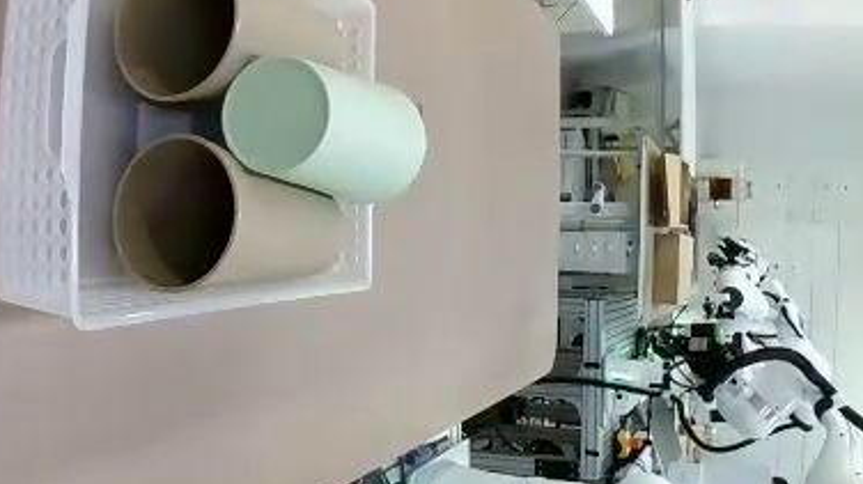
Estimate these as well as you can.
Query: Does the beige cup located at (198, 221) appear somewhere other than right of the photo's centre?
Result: yes
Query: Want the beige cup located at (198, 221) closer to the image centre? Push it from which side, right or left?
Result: left
